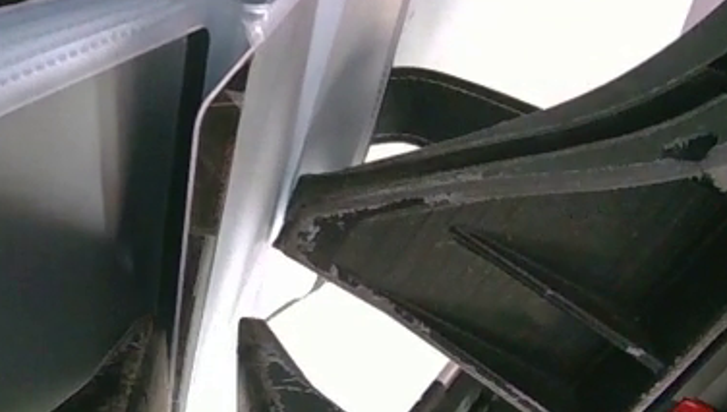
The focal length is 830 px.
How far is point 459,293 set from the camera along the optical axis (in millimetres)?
187

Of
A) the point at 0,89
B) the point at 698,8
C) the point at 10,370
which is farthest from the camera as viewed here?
the point at 698,8

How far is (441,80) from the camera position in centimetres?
22.0

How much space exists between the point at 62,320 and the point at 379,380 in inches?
9.57

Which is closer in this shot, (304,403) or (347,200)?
(304,403)

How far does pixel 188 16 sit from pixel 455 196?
0.08 m

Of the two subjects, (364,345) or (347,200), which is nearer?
(347,200)

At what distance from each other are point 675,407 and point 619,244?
0.115ft

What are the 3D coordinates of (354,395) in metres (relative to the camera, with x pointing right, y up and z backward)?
(-0.004, -0.075, -0.329)

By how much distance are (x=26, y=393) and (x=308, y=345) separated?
0.15 meters

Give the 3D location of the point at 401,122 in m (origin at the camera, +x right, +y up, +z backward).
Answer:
(0.009, 0.021, -0.222)

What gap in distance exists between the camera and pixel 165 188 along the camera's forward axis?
0.433 feet

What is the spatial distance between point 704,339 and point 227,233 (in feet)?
0.32

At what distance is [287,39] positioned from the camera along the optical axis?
150 millimetres

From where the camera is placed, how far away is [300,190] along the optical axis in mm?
184

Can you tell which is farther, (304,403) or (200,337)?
(200,337)

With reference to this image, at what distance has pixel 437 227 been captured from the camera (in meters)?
0.18

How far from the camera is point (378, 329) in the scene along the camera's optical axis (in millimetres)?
319

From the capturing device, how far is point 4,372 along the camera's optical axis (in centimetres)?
11.2

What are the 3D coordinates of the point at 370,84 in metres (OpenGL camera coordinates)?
(0.001, 0.028, -0.196)

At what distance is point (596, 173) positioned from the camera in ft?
0.56

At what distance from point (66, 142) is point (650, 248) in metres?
0.13

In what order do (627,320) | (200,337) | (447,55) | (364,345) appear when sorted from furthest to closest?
(364,345)
(447,55)
(627,320)
(200,337)
